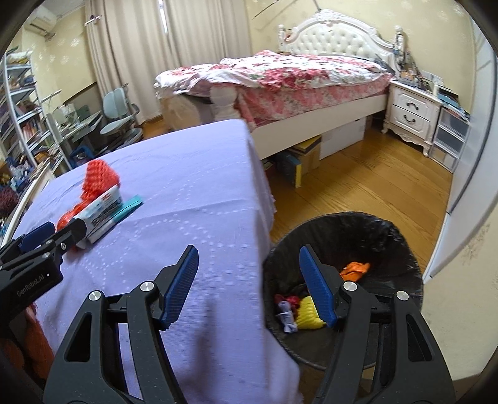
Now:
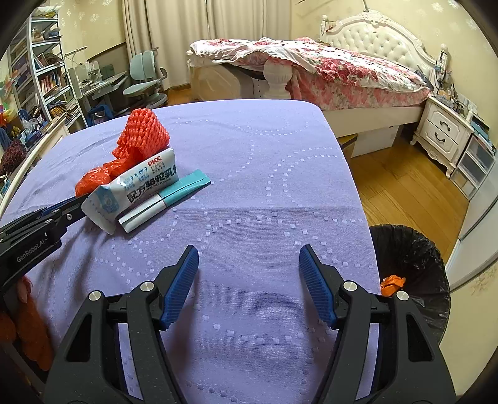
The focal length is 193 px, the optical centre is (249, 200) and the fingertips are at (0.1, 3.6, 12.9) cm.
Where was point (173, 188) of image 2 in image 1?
[119, 210]
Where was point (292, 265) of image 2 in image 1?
[180, 250]
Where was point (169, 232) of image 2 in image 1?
[115, 238]
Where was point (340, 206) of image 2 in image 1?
[225, 201]
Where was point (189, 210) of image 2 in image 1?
[127, 222]
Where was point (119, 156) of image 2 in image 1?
[86, 198]
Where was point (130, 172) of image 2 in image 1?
[91, 207]
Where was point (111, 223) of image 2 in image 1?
[83, 241]
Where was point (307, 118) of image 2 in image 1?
[224, 136]
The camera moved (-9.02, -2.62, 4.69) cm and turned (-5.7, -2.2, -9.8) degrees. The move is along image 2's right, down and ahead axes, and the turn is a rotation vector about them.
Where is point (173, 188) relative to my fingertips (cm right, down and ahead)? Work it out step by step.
Same point in image 1: (119, 210)
Lens distortion: too large to triangulate
Estimated depth: about 16.6 cm
Right of the camera: about -7.0 cm
Down from the camera: about -1.2 cm
Offset = (right, down, depth) - fingertips = (-7.0, -1.2, 16.6) - (0.1, 3.6, 12.9) = (-7.1, -4.8, 3.7) cm
Between the fingers? no
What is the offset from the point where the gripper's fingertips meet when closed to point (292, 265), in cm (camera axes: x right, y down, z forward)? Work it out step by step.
Same point in image 1: (180, 250)
Lens distortion: too large to triangulate
Estimated depth: about 12.0 cm
Right of the camera: about 2.8 cm
Down from the camera: about 4.3 cm
Offset = (right, down, depth) - fingertips = (2.8, 4.3, 12.0) - (0.1, 3.6, 12.9) = (2.7, 0.7, -0.9) cm
Between the fingers? maybe
